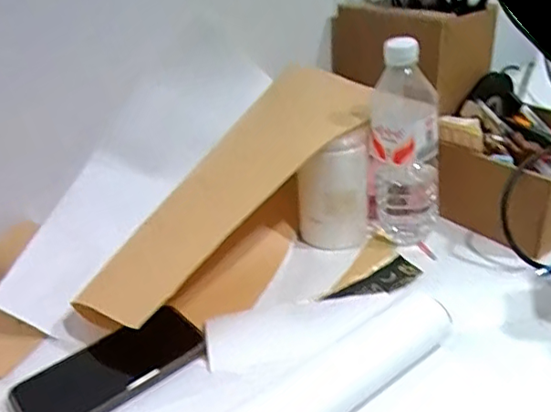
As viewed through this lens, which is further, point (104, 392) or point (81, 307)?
point (81, 307)

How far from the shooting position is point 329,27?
2.766 ft

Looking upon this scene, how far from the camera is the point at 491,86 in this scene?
29.47 inches

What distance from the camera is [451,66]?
71.2 cm

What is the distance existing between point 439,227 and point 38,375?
455 millimetres

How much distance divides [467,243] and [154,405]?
38.8 cm

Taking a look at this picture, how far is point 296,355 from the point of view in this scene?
511 millimetres

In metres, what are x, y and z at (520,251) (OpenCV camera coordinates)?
(0.264, 0.049, 0.607)

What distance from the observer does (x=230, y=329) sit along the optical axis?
56.2 cm

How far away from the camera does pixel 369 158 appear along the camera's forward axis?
2.108ft

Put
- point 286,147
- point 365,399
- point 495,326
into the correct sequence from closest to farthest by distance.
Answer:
point 365,399, point 495,326, point 286,147

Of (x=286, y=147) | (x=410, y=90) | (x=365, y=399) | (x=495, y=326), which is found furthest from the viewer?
(x=286, y=147)

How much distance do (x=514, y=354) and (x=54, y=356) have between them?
1.397ft

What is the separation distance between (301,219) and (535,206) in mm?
260

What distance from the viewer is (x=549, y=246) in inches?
24.59

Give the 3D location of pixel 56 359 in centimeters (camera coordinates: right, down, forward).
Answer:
(-20.8, 14.6, 53.3)

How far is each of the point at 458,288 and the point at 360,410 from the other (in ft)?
0.631

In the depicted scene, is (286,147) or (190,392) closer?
(190,392)

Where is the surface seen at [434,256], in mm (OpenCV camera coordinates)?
(182, 58, 644)

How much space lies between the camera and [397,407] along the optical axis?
47.1cm

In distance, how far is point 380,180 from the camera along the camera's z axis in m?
0.671

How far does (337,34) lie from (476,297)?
1.457 feet

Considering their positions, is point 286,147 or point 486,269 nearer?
point 486,269
